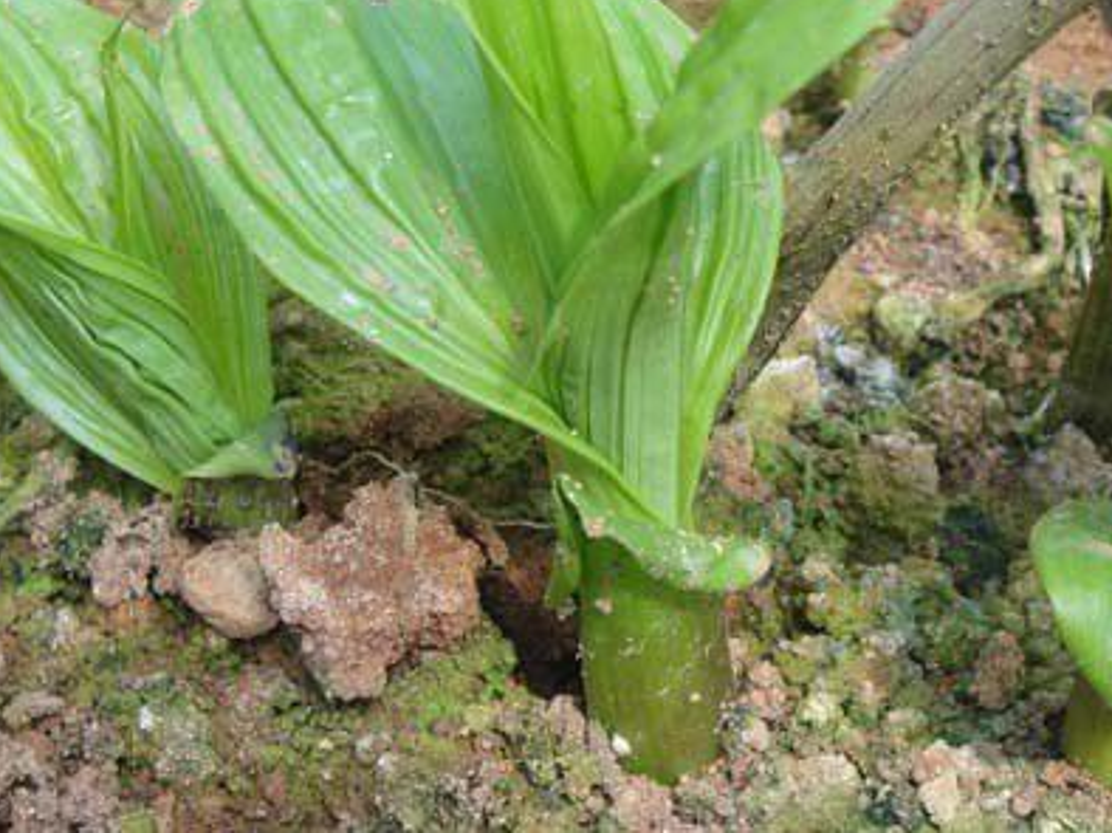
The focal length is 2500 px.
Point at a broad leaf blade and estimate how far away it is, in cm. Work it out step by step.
Location: (187, 238)
Opposite edges: (108, 49), (266, 413)
Apparent size = √((266 − 108)² + (413 − 49)²) = 397 px
Physical size ≈ 5.0 cm
Distance = focal length × physical size / apparent size = 2500 × 5.0 / 397 = 31.5 cm
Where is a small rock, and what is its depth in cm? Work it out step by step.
Location: (373, 588)
Opposite edges: (294, 628), (467, 540)
Apparent size = √((467 − 294)² + (628 − 540)²) = 194 px
Physical size ≈ 2.4 cm
Distance = focal length × physical size / apparent size = 2500 × 2.4 / 194 = 30.9 cm
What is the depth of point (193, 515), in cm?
32.9
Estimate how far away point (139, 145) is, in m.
0.314
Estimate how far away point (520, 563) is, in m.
0.332
